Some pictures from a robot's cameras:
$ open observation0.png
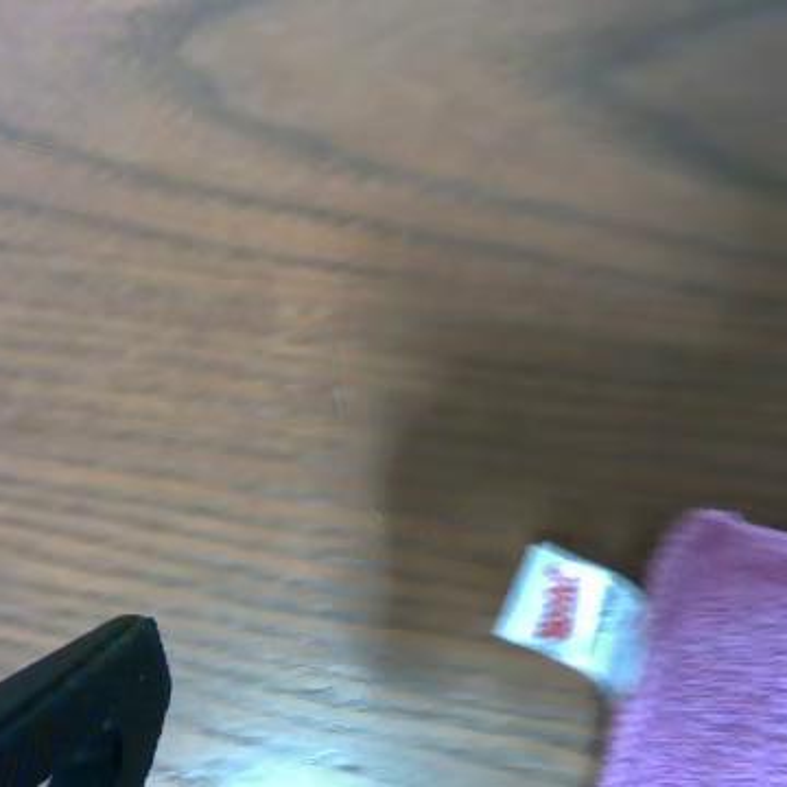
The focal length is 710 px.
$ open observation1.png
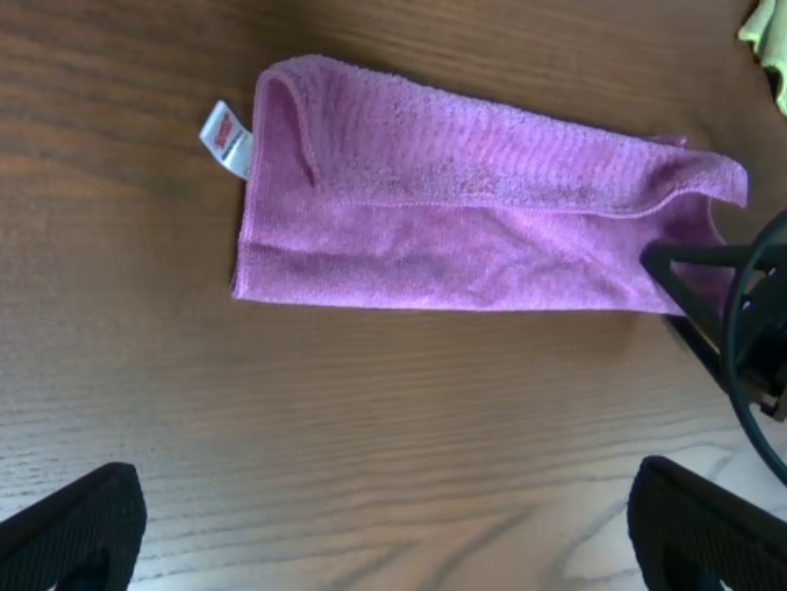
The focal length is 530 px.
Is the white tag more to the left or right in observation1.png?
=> left
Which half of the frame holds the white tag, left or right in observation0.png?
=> right
